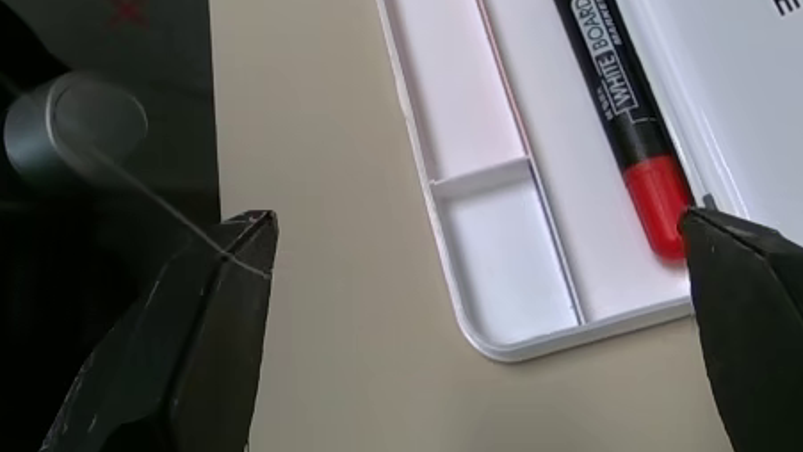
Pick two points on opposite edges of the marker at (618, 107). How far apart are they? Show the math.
True span ≈ 1.5 cm
Endpoints: (600, 115), (644, 98)
Span in pixels = √((644 - 600)² + (115 - 98)²) = 47 px
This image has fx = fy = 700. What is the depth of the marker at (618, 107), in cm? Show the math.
Distance from the camera = focal length × true span / span in pixels = 700 × 1.5 / 47 = 22.3 cm
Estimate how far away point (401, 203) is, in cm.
25.8
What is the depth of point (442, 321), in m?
0.240
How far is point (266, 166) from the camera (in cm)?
27.5
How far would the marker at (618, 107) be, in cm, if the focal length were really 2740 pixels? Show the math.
Distance from the camera = focal length × true span / span in pixels = 2740 × 1.5 / 47 = 87.4 cm
